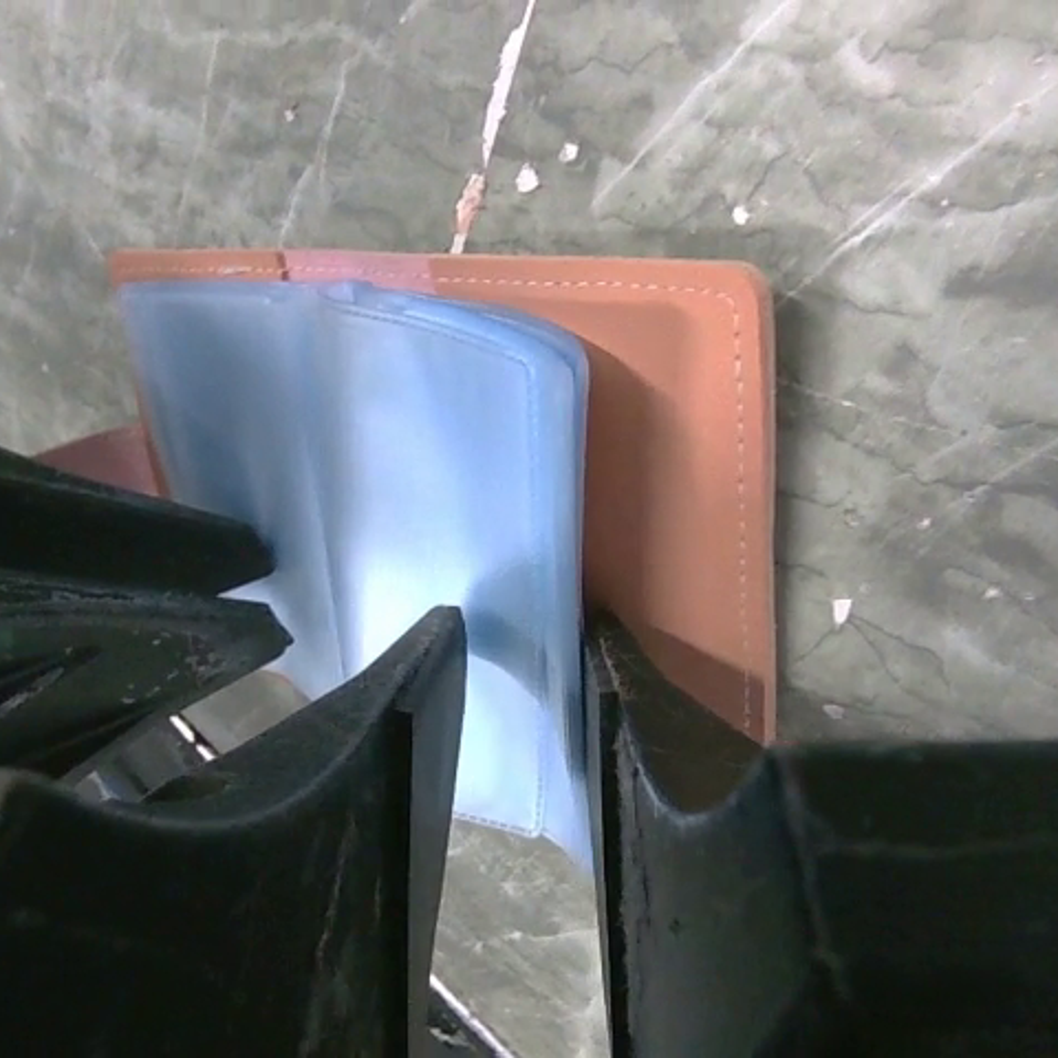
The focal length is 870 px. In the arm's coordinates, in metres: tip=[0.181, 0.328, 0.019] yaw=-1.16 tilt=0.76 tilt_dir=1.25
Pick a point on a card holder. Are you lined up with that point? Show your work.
Card holder: pixel (395, 435)
Spot straight below the gripper: (538, 620)
Offset right in the image ≈ -0.026 m
Offset up in the image ≈ 0.030 m
Image right, in the arm's axes = (cos(yaw), sin(yaw)) = (cos(-1.16), sin(-1.16)) = (0.399, -0.917)
Image up, in the arm's axes = (-sin(yaw), cos(yaw)) = (0.917, 0.399)
Move = offset right × image right + offset up × image up = -0.026 × (0.399, -0.917) + 0.030 × (0.917, 0.399) = (0.017, 0.036) m
Target = tip + move = (0.181, 0.328) + (0.017, 0.036) = (0.198, 0.364) m
Length of the move = √(0.017² + 0.036²) = 0.040 m
Lined up (within 0.02 m)? 0.040 ≥ 0.02, so no
